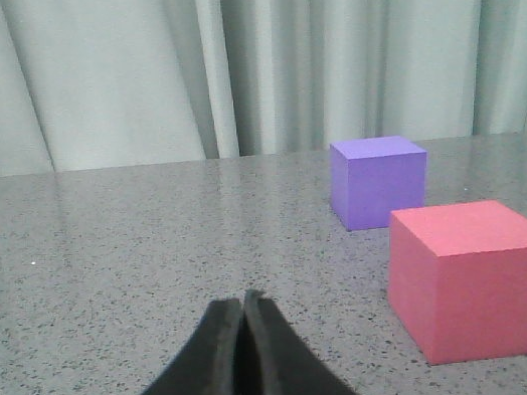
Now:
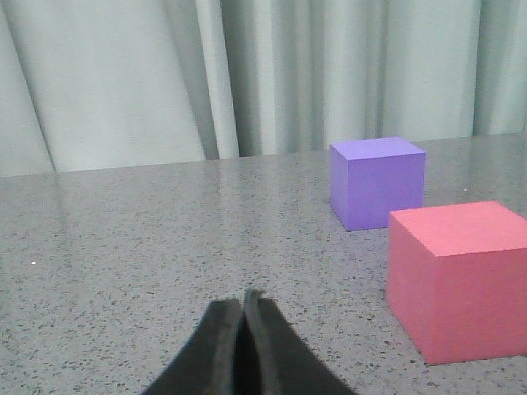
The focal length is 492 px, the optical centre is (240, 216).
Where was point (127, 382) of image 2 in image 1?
[127, 382]
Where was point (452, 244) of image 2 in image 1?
[453, 244]
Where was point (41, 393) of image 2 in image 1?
[41, 393]
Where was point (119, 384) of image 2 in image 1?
[119, 384]
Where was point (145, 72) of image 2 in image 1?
[145, 72]
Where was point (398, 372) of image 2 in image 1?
[399, 372]
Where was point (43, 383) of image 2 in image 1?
[43, 383]
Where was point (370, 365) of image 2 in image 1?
[371, 365]
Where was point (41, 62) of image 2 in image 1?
[41, 61]
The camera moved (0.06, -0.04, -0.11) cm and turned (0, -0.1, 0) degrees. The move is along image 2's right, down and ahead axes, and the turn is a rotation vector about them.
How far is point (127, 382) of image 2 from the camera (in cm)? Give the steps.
Same point in image 1: (127, 382)
Lens distortion: small
Without the rotation = (127, 382) rotated by (0, 0.1, 0) degrees = (128, 382)
Shift in x = 128 - 127 = 1 px, too small to triangulate
Depth by eye ≈ 24.6 cm
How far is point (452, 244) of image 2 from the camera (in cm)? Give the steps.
Same point in image 1: (453, 244)
Lens distortion: small
Without the rotation = (453, 244) rotated by (0, 0.1, 0) degrees = (454, 244)
Shift in x = 454 - 452 = 2 px, too small to triangulate
Depth by eye ≈ 22.9 cm
